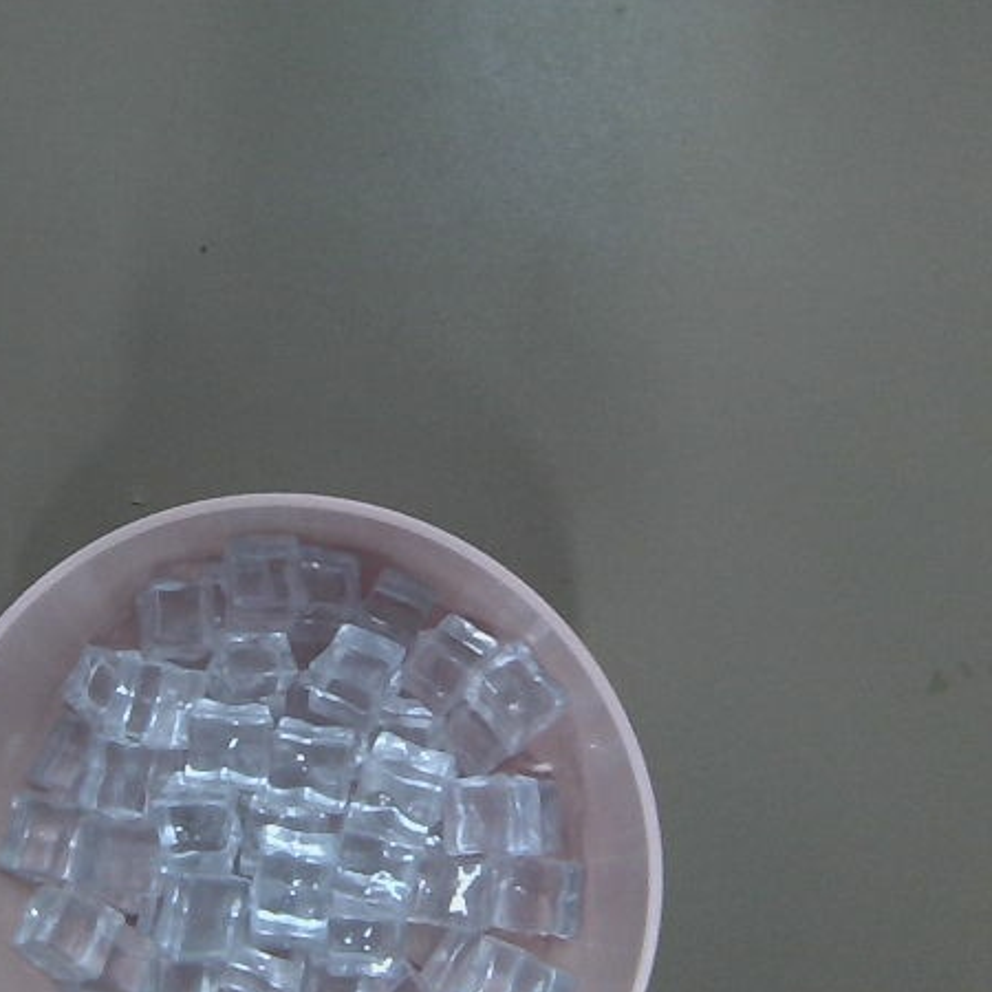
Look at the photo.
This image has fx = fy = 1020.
If you counted objects on each side of the photo's vertical midline, which side's count, right or left, would leave out the ice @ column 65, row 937? right
Would shoving the ice leftward bring it closer to the middle of the picture? no
